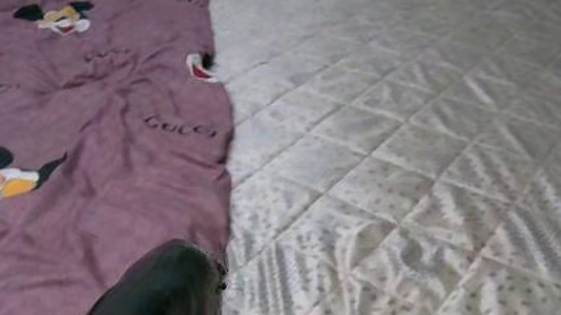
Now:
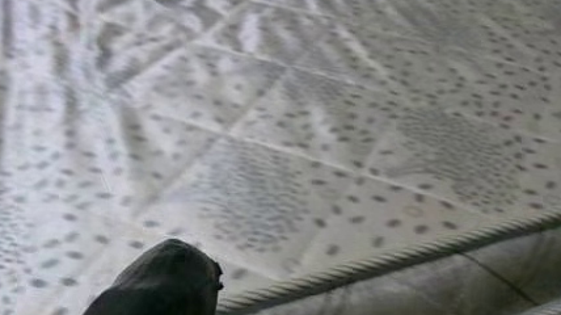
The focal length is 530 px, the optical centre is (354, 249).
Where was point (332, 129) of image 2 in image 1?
out of view
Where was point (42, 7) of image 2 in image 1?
[307, 259]
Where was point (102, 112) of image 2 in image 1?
out of view
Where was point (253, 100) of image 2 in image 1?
out of view
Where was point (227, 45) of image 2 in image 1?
out of view
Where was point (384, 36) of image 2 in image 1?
out of view
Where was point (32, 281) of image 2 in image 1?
out of view
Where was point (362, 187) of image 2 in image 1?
out of view
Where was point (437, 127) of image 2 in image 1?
out of view
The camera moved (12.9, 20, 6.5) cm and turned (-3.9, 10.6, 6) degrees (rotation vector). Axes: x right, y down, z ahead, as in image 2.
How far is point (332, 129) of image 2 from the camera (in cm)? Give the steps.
In image 1: out of view, so can't triangulate
Depth by eye ~ 37.8 cm
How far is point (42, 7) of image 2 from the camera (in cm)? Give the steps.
In image 1: (307, 259)
Lens distortion: small
With the camera's turn undone = (307, 259) rotated by (3.9, -10.6, -6) degrees = (205, 233)
Disparity in y = 233 - 7 = 226 px
Pixels from centre = 233 - 249 = -16 px
Depth = (focal length * move down - pixels from centre * move ahead) / disparity = (530 * 20 - (-16) * 6.5) / 226 = (10600 - (-104)) / 226 = 10704 / 226 = 47.4 cm
